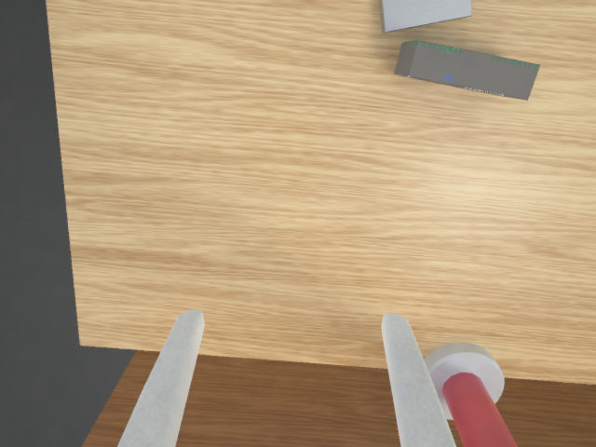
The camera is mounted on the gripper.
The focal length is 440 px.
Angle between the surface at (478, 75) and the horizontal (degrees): 0
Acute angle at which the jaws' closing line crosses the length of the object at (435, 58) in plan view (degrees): 10
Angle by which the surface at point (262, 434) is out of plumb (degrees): 0
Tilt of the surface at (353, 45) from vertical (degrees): 90
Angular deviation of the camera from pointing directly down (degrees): 20
